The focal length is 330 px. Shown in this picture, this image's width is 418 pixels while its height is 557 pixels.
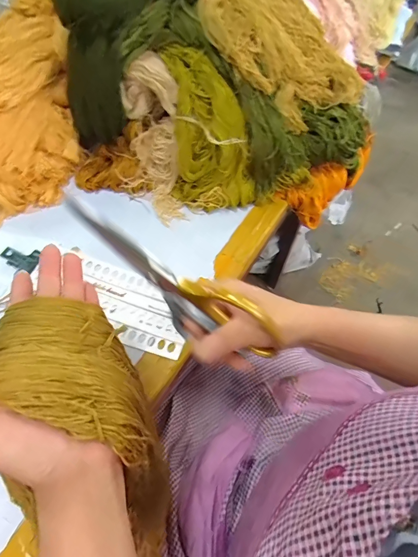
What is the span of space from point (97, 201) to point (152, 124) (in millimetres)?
149

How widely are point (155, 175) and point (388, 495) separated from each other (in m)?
0.491

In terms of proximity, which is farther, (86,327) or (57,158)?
(57,158)

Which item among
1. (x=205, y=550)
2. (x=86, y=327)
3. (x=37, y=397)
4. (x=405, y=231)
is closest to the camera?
(x=37, y=397)

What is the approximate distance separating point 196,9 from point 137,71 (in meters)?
0.104

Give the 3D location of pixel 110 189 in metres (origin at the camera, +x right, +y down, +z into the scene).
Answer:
(-0.164, -0.148, 0.546)

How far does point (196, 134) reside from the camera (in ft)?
1.519

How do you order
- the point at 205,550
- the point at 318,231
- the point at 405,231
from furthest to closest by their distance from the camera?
the point at 405,231
the point at 318,231
the point at 205,550

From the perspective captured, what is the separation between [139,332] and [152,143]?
0.288 meters

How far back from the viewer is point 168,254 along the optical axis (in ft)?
1.619

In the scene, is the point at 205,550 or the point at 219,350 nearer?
the point at 219,350

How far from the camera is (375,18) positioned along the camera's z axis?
2.131ft

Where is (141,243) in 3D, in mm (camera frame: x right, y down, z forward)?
(-102, -54, 498)

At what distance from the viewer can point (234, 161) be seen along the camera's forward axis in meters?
0.472

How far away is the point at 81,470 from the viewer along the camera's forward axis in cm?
21.5

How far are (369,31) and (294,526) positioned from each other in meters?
0.817

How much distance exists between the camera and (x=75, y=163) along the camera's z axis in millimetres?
554

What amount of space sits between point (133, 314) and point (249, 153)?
27.9 cm

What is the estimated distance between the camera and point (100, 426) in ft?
0.722

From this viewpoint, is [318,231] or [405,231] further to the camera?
[405,231]

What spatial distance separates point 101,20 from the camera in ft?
1.276

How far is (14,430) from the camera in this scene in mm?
204

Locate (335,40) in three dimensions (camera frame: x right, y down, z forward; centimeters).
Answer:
(23.3, -43.8, 60.2)
